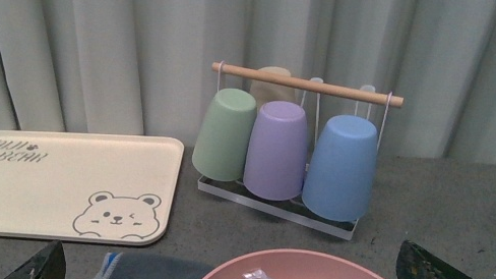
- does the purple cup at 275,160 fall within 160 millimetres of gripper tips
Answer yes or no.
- No
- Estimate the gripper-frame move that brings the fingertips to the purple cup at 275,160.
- 93 millimetres to the right, 171 millimetres down, 339 millimetres forward
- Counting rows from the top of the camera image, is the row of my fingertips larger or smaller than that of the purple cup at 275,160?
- Larger
